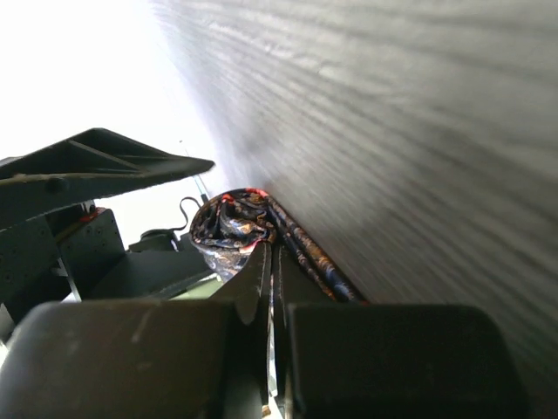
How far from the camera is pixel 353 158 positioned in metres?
0.072

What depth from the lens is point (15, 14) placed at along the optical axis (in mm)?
545

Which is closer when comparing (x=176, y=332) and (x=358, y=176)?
(x=176, y=332)

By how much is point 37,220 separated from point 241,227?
0.115 m

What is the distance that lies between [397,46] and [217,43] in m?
0.110

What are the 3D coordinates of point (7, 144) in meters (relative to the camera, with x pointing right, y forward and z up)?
(-0.515, 0.637, 0.122)

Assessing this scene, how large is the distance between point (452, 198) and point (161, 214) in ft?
2.811

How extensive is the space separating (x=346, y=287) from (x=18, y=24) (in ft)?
2.336

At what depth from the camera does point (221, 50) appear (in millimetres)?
137

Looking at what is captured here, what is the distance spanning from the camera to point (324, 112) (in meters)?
0.076

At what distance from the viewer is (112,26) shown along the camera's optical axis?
60.0 cm

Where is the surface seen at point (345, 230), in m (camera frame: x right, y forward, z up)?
(0.017, 0.091, -0.006)

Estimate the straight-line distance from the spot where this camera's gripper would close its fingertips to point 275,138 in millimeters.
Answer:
53

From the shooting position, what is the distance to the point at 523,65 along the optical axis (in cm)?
3.4

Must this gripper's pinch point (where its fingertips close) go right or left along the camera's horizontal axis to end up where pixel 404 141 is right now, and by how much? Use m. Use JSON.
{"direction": "right", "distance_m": 0.023}

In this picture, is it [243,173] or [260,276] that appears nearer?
[260,276]

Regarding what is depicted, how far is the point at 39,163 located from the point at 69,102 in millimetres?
570

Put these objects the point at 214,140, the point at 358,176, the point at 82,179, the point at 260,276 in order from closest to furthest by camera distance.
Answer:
the point at 358,176
the point at 260,276
the point at 82,179
the point at 214,140

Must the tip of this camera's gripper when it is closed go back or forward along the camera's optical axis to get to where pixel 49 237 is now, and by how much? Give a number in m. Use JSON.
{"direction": "forward", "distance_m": 0.039}

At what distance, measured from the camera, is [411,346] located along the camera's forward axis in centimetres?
3.2

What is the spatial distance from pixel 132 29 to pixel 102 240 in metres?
0.538

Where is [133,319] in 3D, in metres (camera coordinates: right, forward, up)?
(-0.014, 0.033, -0.011)

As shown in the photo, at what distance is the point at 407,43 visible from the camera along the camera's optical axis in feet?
0.152

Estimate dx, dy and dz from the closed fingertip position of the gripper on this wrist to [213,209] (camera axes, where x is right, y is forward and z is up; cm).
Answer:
(-3.0, 1.9, 1.8)

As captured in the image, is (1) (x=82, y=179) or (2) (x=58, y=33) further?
(2) (x=58, y=33)

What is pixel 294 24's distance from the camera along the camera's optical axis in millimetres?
74

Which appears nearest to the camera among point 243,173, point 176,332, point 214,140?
point 176,332
